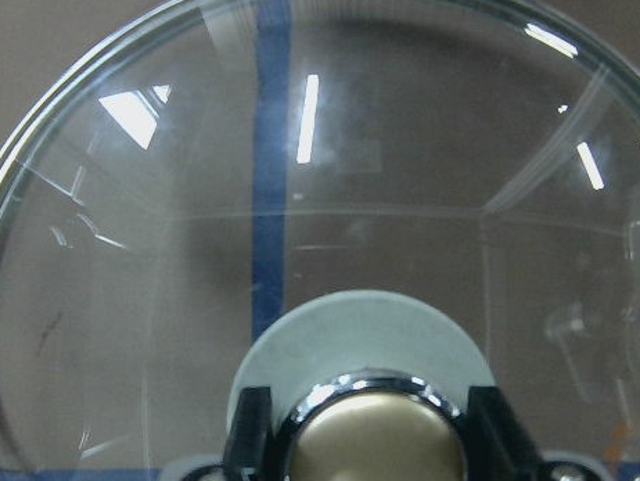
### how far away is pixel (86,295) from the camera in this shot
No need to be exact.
About 0.21 m.

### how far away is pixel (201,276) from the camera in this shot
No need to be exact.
About 0.21 m.

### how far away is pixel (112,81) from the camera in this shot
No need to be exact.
About 0.19 m.

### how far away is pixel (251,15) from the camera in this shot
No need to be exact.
About 0.19 m.

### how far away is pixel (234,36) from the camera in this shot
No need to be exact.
About 0.19 m.

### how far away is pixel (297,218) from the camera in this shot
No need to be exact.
About 0.21 m.

